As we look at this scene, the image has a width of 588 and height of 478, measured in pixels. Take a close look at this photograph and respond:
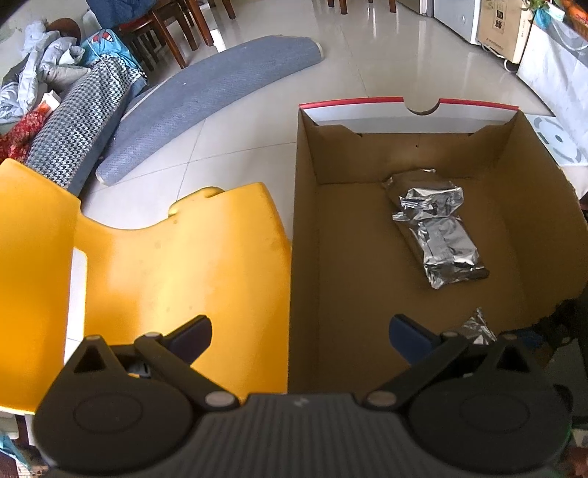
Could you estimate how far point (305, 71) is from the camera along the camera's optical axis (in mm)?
938

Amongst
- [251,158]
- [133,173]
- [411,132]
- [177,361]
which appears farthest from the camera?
[133,173]

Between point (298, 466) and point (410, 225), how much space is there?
0.26m

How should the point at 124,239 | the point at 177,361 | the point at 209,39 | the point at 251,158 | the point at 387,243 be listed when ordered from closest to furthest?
1. the point at 177,361
2. the point at 387,243
3. the point at 124,239
4. the point at 251,158
5. the point at 209,39

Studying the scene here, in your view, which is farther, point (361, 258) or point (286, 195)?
point (286, 195)

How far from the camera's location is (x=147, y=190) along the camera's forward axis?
78.9 centimetres

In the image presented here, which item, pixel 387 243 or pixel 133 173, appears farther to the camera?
pixel 133 173

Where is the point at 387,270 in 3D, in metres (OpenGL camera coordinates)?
(0.087, -0.017, -0.264)

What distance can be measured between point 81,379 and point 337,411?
2.81 inches

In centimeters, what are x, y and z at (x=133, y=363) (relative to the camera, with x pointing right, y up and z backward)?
(-6.0, -4.0, -8.0)

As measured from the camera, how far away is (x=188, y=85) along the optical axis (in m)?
0.94

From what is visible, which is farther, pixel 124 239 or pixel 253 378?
pixel 124 239

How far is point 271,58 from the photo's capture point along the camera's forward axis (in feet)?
2.82

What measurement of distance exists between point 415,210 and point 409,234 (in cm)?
3.4

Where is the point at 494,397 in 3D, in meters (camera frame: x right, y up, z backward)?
(0.048, -0.036, -0.049)

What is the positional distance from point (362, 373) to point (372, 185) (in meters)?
0.21

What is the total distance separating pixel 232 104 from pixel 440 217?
935mm

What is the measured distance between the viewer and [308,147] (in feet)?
0.87

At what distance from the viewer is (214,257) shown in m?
0.31

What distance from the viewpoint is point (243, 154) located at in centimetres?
76.4

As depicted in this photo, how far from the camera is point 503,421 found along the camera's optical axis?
4.0 centimetres

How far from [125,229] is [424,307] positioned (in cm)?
40.0

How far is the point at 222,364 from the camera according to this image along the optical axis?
0.26m
